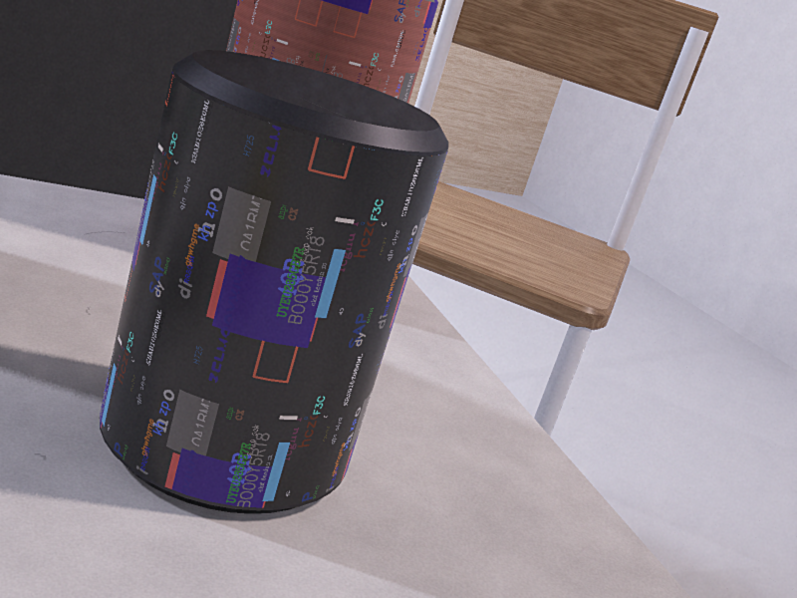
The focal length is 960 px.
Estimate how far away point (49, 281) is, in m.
0.358
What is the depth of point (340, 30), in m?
0.381
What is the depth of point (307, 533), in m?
0.258
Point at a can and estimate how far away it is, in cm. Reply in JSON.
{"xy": [264, 280], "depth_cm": 22.9}
